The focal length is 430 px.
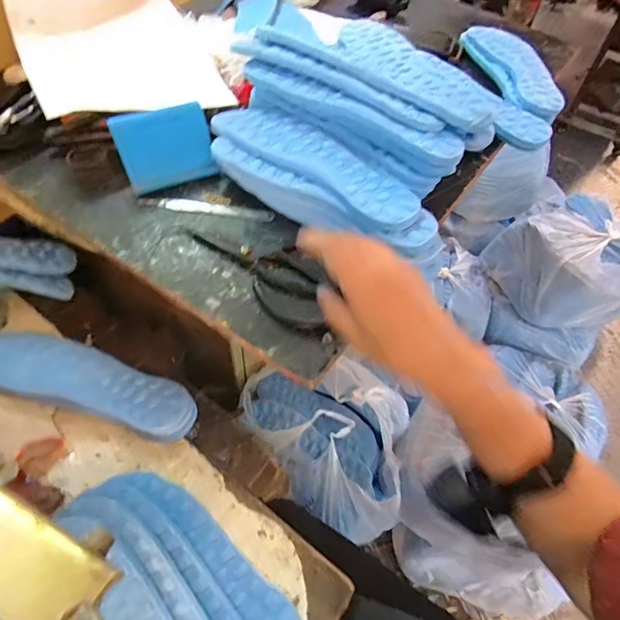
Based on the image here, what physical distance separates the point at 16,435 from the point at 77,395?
0.236ft

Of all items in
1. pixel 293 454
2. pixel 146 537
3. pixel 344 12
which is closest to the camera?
pixel 146 537

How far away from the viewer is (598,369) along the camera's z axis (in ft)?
4.25

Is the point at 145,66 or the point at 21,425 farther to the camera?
the point at 145,66

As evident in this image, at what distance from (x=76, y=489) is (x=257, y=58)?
50.4 centimetres

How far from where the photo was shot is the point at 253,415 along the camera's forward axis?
0.73 m

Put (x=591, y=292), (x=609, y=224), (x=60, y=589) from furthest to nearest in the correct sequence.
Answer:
(x=609, y=224) > (x=591, y=292) > (x=60, y=589)

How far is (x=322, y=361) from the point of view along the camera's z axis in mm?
368

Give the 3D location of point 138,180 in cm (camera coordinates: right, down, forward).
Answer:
(-18.5, -13.9, 47.0)

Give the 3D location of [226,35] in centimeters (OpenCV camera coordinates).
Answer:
(-11.3, -37.3, 60.4)

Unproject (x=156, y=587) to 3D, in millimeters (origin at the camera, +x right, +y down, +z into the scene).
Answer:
(-138, 249, 374)

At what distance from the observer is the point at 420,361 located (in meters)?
0.29

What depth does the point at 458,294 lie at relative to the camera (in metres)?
1.19

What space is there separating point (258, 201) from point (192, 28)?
12.22 inches

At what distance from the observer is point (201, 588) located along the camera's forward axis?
1.255 feet

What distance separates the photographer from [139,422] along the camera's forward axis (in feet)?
1.59

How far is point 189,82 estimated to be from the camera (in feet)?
1.78

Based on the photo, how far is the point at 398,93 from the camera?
45.1 centimetres

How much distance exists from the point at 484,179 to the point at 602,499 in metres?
1.09

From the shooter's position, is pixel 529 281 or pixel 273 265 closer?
pixel 273 265

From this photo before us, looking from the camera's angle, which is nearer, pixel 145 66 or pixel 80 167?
pixel 80 167

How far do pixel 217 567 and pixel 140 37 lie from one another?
64.2 cm

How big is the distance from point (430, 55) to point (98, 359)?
63.3 centimetres
